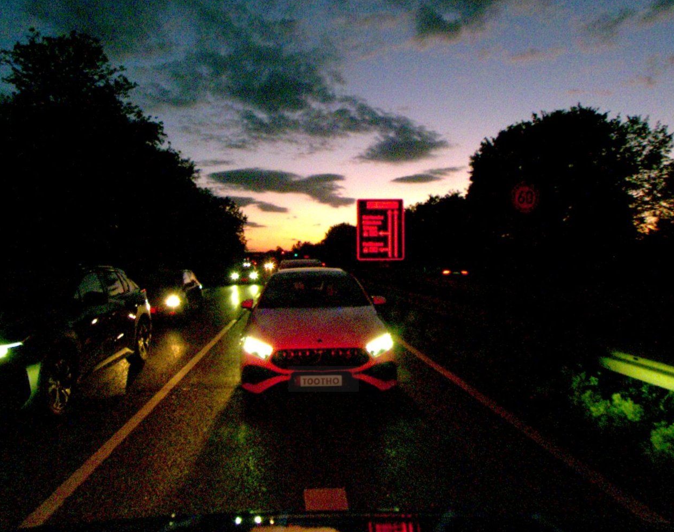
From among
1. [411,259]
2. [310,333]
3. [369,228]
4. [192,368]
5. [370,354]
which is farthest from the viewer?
[411,259]

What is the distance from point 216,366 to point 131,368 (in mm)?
1336

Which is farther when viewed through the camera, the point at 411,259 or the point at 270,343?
the point at 411,259

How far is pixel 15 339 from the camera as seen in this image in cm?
439

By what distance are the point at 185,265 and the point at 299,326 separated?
5959 centimetres

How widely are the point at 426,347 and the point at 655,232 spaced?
27191 millimetres

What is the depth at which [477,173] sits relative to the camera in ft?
134

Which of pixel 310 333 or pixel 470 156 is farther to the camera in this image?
pixel 470 156

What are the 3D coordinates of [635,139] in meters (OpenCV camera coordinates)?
(17.71, -7.61, 31.76)

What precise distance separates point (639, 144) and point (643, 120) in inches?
57.8

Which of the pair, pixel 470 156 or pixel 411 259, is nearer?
pixel 470 156

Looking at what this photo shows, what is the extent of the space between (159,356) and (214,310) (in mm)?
8469

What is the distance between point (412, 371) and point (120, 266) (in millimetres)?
32627

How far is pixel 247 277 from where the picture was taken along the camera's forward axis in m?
36.8

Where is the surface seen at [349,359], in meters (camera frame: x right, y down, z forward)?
(0.09, 0.95, 5.01)

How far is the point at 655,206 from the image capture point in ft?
97.5

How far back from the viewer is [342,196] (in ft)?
86.8

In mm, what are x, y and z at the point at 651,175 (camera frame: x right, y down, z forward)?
(17392, -5065, 29738)

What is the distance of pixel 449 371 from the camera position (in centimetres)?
750

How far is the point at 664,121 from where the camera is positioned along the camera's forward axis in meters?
31.0

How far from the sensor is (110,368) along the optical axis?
6.19 metres

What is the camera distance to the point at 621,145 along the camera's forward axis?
3104 cm

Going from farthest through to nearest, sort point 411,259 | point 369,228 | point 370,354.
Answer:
point 411,259 → point 369,228 → point 370,354
